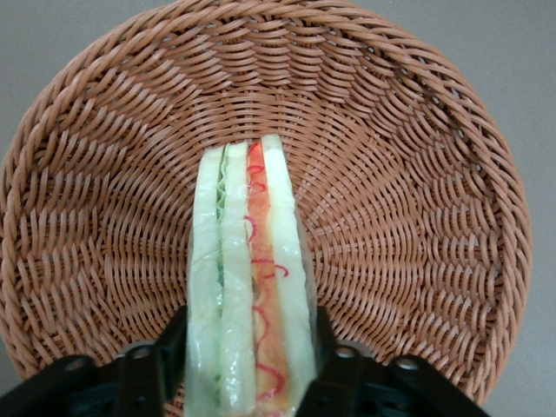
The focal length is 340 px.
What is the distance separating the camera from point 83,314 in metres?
0.214

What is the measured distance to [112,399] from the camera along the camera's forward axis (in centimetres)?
9.5

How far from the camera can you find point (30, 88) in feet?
0.714

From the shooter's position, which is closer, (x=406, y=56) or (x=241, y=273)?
(x=241, y=273)

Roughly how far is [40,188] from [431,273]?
0.793 ft

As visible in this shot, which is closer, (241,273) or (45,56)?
(241,273)

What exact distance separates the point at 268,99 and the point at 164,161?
7.7 cm

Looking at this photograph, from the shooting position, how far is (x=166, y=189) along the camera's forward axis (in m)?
0.219

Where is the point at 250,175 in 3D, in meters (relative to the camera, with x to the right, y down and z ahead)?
(-0.015, -0.020, 0.173)

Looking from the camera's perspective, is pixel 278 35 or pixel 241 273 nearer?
pixel 241 273

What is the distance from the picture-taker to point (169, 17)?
0.553 feet

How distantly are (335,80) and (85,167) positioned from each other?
15.8 centimetres

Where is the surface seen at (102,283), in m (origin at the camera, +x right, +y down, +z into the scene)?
(-0.120, 0.048, 0.227)

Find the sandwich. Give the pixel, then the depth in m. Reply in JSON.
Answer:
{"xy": [252, 287], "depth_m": 0.144}

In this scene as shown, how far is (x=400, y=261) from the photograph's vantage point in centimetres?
22.4

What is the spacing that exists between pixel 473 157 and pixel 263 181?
11.4cm

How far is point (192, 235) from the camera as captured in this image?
0.540 feet

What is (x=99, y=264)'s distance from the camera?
226 mm
